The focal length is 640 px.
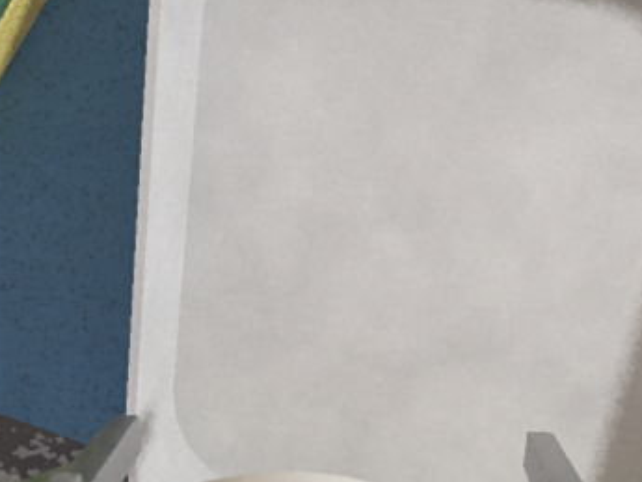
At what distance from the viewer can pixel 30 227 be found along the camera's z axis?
288 mm

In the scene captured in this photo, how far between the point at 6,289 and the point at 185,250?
8.7 cm

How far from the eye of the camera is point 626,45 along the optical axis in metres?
0.24

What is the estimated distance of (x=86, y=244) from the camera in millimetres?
287

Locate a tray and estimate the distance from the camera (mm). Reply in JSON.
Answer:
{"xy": [531, 188], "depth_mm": 257}

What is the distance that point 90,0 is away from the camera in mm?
261

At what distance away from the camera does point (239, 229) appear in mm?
275

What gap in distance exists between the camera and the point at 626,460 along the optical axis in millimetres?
281

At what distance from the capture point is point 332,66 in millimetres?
254

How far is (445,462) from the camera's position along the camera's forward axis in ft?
0.96

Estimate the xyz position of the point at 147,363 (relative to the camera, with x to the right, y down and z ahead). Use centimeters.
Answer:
(-6.7, 4.9, 25.4)

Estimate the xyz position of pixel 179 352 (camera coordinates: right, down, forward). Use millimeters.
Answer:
(-63, 51, 292)
